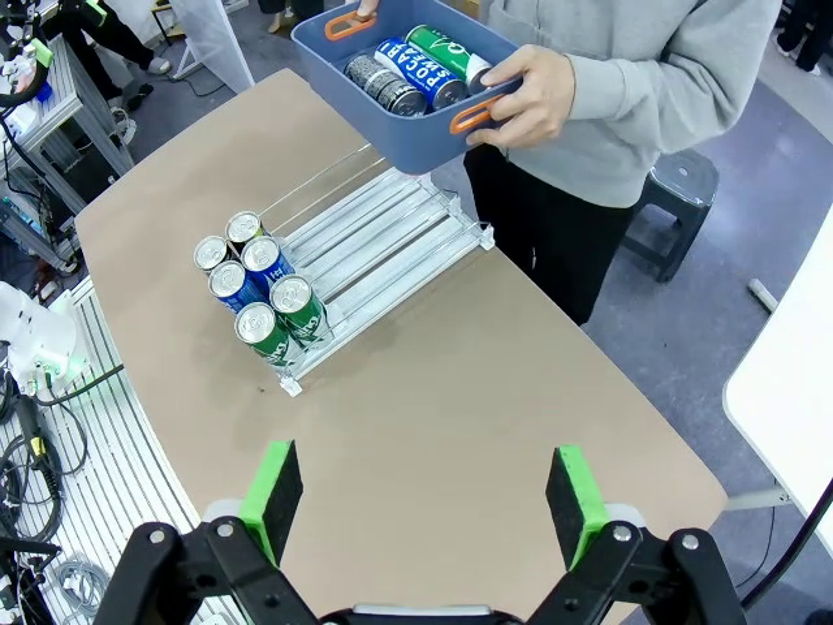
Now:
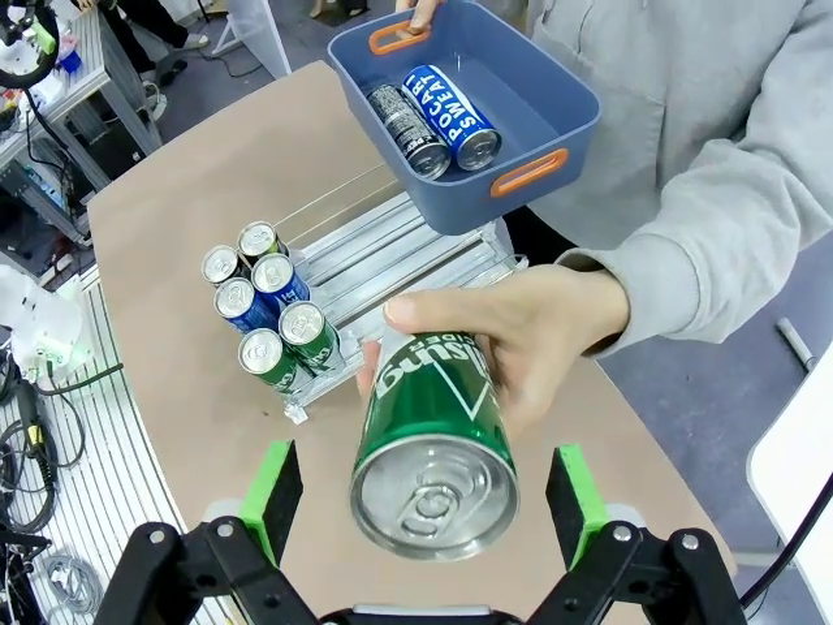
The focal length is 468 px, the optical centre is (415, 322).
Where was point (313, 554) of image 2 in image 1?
[318, 518]
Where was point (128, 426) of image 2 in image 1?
[129, 426]
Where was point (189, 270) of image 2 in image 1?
[181, 264]
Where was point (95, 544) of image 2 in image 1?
[105, 547]
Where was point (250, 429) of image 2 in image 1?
[249, 406]
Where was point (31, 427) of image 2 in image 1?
[34, 439]
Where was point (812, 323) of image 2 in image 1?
[784, 282]
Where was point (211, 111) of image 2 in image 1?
[182, 127]
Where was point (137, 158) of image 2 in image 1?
[112, 180]
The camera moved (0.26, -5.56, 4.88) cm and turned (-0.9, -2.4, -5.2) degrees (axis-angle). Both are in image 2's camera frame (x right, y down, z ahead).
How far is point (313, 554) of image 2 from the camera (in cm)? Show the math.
Same point in image 1: (318, 518)
Lens distortion: too large to triangulate
Depth ≈ 53.4 cm
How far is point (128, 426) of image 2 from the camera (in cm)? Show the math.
Same point in image 1: (129, 426)
Lens distortion: too large to triangulate
Depth ≈ 74.7 cm
